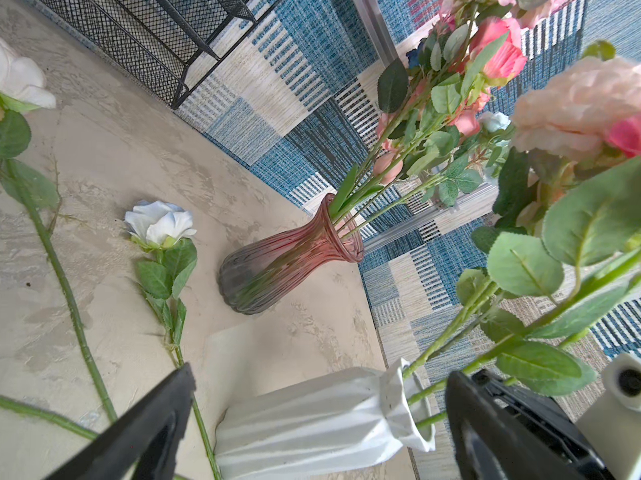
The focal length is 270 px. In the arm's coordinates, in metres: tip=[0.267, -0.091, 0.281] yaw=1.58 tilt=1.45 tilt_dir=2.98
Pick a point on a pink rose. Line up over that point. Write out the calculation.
Pink rose: pixel (506, 64)
Spot straight below the gripper: below the picture
Offset right in the picture ≈ 0.094 m
Offset up in the picture ≈ 0.307 m
Picture right, in the arm's axes = (cos(yaw), sin(yaw)) = (cos(1.58), sin(1.58)) = (-0.009, 1.000)
Picture up, in the arm's axes = (-sin(yaw), cos(yaw)) = (-1.000, -0.009)
Move = offset right × picture right + offset up × picture up = 0.094 × (-0.009, 1.000) + 0.307 × (-1.000, -0.009) = (-0.308, 0.091) m
Target = tip + move = (0.267, -0.091) + (-0.308, 0.091) = (-0.041, 0.000) m
Distance to move = √((-0.308)² + 0.091²) = 0.321 m
Lined up before moving (within 0.02 m)? 0.321 ≥ 0.02, so no
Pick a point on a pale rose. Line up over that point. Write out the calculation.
Pale rose: pixel (563, 117)
Spot straight below the gripper: below the picture
Offset right in the picture ≈ 0.038 m
Offset up in the picture ≈ 0.107 m
Picture right, in the arm's axes = (cos(yaw), sin(yaw)) = (cos(1.58), sin(1.58)) = (-0.009, 1.000)
Picture up, in the arm's axes = (-sin(yaw), cos(yaw)) = (-1.000, -0.009)
Move = offset right × picture right + offset up × picture up = 0.038 × (-0.009, 1.000) + 0.107 × (-1.000, -0.009) = (-0.107, 0.037) m
Target = tip + move = (0.267, -0.091) + (-0.107, 0.037) = (0.160, -0.054) m
Distance to move = √((-0.107)² + 0.037²) = 0.113 m
Lined up before moving (within 0.02 m)? 0.113 ≥ 0.02, so no
